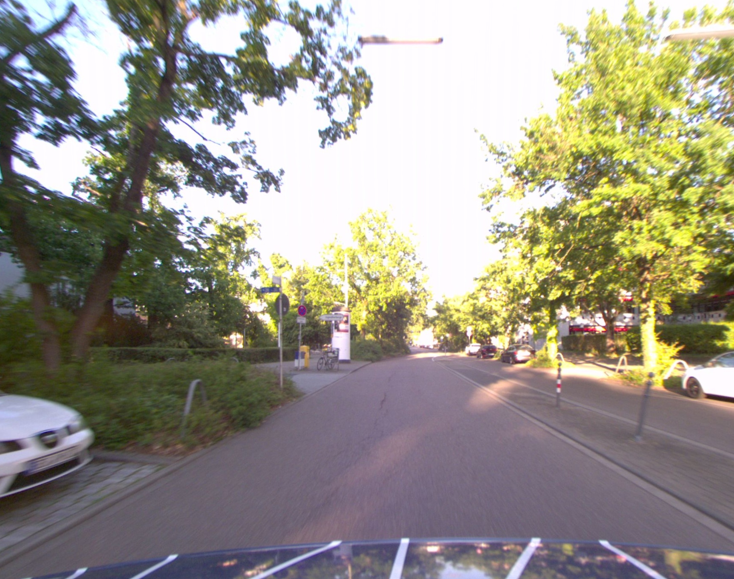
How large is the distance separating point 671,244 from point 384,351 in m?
38.1

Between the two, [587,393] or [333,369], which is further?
[333,369]

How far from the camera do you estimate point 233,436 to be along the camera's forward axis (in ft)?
22.5

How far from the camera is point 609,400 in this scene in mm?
10144

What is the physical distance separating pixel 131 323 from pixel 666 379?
1239 inches

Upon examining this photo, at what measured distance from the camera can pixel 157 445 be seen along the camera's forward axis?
568 cm

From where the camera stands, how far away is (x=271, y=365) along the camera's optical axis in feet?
84.2

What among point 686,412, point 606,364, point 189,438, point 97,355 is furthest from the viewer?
point 606,364

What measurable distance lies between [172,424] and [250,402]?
1410mm

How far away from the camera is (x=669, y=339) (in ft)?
79.9

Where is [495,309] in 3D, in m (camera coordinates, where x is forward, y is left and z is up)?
(33.25, -11.49, -1.77)

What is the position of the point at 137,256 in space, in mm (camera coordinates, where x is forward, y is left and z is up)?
(7839, 4193, 550)

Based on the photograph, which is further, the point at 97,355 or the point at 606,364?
the point at 606,364

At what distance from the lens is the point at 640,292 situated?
14.2 meters

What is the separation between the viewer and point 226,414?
6.80 metres

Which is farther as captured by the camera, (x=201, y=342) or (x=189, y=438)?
(x=201, y=342)

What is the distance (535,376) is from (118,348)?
22.5m

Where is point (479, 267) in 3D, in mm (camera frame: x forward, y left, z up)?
(34437, -10233, 1979)

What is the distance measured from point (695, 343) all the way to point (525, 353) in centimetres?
1076

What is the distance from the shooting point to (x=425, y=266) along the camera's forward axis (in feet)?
146

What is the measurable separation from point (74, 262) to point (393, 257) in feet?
78.1

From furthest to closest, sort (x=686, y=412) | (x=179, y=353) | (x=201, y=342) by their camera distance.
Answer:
(x=201, y=342) > (x=179, y=353) > (x=686, y=412)

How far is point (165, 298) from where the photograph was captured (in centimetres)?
2848
